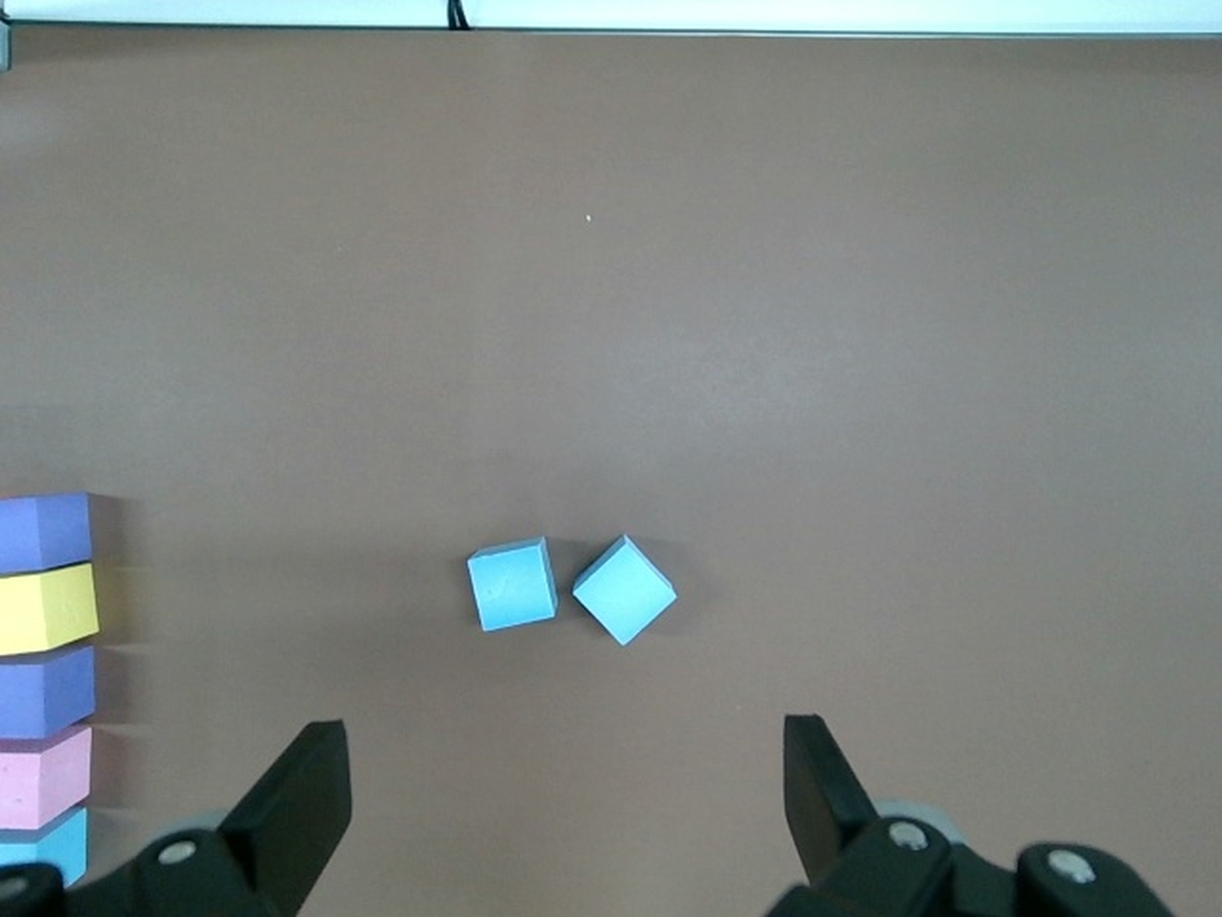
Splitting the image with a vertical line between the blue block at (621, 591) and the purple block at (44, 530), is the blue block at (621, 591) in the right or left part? right
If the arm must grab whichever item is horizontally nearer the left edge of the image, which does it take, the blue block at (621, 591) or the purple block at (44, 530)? the purple block
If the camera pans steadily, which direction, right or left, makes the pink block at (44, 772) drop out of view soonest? right
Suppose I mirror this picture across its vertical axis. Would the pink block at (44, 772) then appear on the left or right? right
